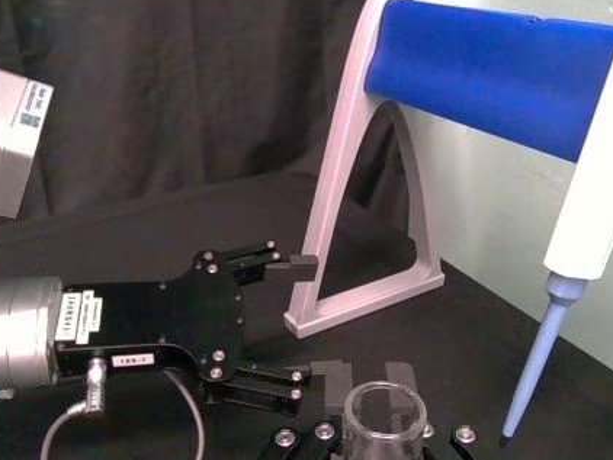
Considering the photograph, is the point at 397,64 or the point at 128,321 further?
the point at 397,64

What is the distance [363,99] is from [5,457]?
34.8 centimetres

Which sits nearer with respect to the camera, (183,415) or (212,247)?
(183,415)

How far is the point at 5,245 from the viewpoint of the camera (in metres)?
0.651

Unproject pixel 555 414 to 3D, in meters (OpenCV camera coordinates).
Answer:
(0.183, 0.135, 0.420)

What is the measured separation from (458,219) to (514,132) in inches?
28.75

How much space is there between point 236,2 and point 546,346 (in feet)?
1.893

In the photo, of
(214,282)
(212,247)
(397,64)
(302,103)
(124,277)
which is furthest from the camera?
(302,103)

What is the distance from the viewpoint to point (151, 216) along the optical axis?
708 mm

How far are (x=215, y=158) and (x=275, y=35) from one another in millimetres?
183

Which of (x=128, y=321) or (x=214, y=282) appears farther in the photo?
(x=214, y=282)

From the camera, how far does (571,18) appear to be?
0.717 metres

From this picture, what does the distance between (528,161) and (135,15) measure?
589mm

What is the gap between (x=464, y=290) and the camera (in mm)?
559

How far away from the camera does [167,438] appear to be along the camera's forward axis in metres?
0.399

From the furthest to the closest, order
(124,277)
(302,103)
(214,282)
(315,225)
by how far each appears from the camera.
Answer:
(302,103) > (124,277) > (315,225) > (214,282)

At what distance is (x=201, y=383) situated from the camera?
311mm

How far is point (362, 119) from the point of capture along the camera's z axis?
43.6cm

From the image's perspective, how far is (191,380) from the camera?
1.150 ft

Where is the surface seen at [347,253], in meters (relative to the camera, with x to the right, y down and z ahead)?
(0.046, 0.025, 0.631)

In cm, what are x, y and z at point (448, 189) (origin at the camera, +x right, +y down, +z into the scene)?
(25.8, -7.4, 103.1)

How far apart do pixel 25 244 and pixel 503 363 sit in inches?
20.51

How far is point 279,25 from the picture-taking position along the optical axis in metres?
0.740
